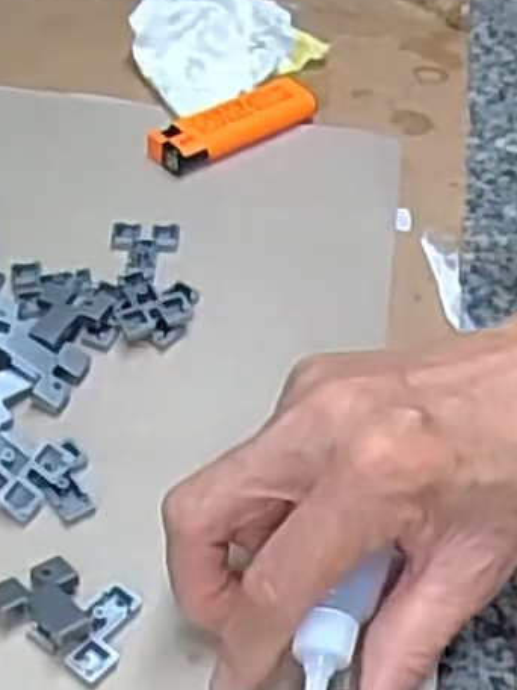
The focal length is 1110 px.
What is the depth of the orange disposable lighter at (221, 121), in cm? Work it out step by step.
Edge pixels: (150, 159), (312, 92)
Real size ~ 7.9 cm
Apparent size = sqrt((312 - 150)**2 + (159 - 92)**2) = 175 px
Distance from the camera = focal length * real size / apparent size = 1110 * 7.9 / 175 = 50.1 cm
